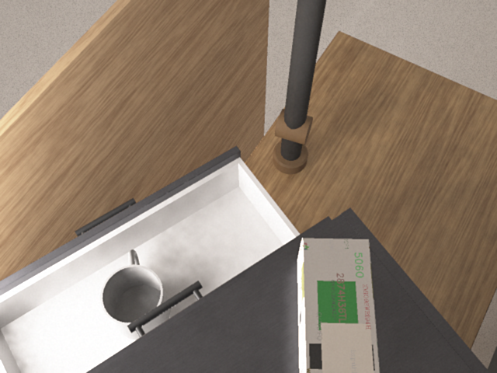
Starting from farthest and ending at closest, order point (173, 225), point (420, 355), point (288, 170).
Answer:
point (288, 170) → point (173, 225) → point (420, 355)

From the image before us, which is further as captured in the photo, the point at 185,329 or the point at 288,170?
the point at 288,170

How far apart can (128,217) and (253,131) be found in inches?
45.75

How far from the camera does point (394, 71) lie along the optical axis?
140.7cm

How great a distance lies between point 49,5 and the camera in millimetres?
2597

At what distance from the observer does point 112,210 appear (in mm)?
900

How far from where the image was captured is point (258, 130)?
202.0 cm

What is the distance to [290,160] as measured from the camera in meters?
1.248

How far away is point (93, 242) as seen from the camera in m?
0.849

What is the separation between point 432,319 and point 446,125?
0.789 meters

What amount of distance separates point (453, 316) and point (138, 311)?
2.030 feet

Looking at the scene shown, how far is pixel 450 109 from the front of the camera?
1.354 m

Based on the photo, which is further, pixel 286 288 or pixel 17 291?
pixel 17 291

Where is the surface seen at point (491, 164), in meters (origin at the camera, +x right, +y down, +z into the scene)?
(0.538, -0.049, 1.284)

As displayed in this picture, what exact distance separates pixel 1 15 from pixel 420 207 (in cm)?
213.6

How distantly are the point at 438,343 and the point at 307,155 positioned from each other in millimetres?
675

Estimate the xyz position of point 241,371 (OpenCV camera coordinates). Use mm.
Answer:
(-8, 197, 618)

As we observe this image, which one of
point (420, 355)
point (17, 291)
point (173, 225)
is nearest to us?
point (420, 355)

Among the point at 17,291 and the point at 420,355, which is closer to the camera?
the point at 420,355

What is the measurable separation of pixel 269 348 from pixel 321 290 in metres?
0.096

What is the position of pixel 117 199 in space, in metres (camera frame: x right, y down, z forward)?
(-0.293, 0.029, 1.299)

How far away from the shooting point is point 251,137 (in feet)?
6.515

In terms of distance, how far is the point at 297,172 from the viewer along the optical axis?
1.267 m
